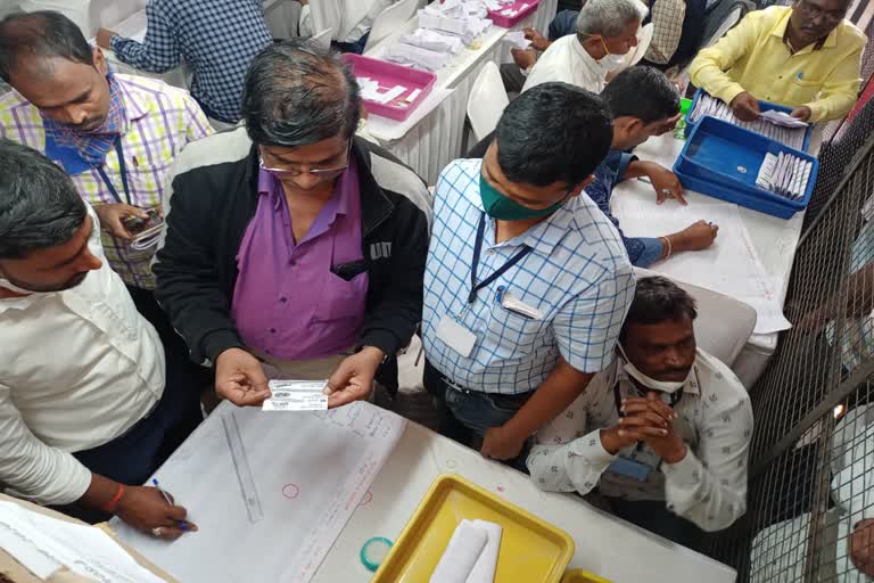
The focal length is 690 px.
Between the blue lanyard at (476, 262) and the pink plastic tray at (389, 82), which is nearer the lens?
blue lanyard
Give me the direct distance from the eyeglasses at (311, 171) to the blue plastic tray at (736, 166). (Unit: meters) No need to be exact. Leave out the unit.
1.6
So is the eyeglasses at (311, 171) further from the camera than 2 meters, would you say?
no
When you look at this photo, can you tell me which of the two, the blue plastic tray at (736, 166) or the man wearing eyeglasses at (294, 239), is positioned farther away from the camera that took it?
blue plastic tray
